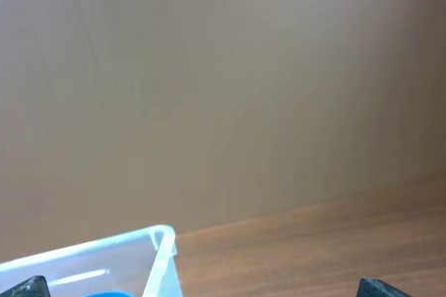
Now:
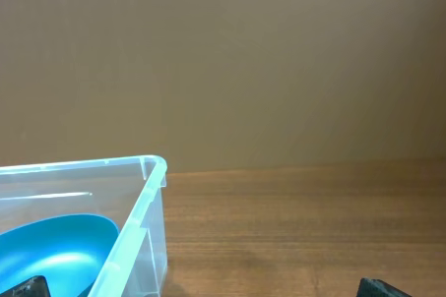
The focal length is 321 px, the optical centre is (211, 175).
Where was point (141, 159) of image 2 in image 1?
[150, 231]
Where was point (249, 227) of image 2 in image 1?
[266, 277]
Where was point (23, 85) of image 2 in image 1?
[37, 174]
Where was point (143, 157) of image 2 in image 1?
[152, 229]
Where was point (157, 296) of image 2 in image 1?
out of view
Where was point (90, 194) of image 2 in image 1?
[107, 271]
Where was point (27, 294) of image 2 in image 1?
on the gripper
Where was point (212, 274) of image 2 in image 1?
out of view
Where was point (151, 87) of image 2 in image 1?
[153, 156]
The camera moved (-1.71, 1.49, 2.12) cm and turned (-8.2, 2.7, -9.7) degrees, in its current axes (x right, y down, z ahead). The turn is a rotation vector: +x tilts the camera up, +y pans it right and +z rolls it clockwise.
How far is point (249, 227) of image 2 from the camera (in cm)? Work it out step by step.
Match in image 1: (266, 277)
Lens distortion: small
Corrected for the turn = (266, 277) rotated by (8.2, -2.7, 9.7) degrees = (236, 234)
Disparity in x = 236 − 249 = -13 px
Pixels from centre = 236 − 211 = 25 px
Depth = (focal length × move right − pixels from centre × move ahead) / disparity = (321 × (-1.71) − 25 × 2.12) / (-13) = (-548.91 − 53) / (-13) = -601.91 / (-13) = 46.3 cm
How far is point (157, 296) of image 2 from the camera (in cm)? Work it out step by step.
Match in image 1: out of view, so can't triangulate
Estimated depth ≈ 34.9 cm
